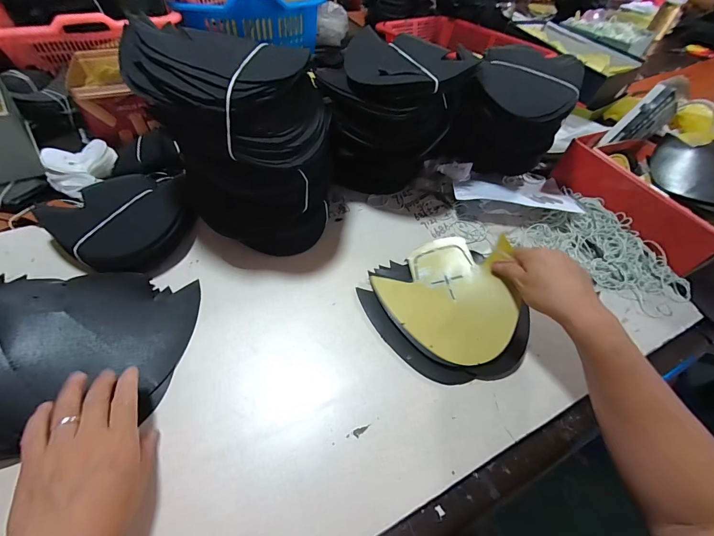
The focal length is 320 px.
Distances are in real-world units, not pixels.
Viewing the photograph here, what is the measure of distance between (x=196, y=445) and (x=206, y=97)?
14.18 inches

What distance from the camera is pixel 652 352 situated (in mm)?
426

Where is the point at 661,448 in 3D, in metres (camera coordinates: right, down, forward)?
(0.266, 0.158, 0.282)

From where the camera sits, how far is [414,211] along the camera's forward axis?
0.583 m

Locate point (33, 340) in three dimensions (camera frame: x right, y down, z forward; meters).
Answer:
(-0.344, 0.078, 0.342)

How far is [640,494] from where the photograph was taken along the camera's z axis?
0.293 metres

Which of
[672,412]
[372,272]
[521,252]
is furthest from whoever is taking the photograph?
[372,272]

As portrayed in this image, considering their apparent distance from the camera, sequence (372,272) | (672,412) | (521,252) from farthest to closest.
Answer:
(372,272), (521,252), (672,412)

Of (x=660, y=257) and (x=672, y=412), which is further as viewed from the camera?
(x=660, y=257)

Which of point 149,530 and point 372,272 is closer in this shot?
point 149,530

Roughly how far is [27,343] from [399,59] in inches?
22.84

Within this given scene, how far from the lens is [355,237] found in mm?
527

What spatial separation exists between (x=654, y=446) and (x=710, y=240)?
0.343 m

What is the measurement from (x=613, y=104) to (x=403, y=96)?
0.698m

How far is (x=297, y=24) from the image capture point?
0.823 m

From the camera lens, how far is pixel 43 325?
35.4 centimetres

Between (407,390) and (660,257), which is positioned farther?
(660,257)

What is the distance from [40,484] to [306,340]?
25.8cm

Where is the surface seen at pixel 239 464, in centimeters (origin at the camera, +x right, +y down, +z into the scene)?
(-12.1, 20.2, 33.1)

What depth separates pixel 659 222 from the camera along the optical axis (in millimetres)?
488

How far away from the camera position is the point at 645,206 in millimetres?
499

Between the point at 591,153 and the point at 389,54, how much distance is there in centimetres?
37.8

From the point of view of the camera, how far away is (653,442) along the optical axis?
0.940 ft
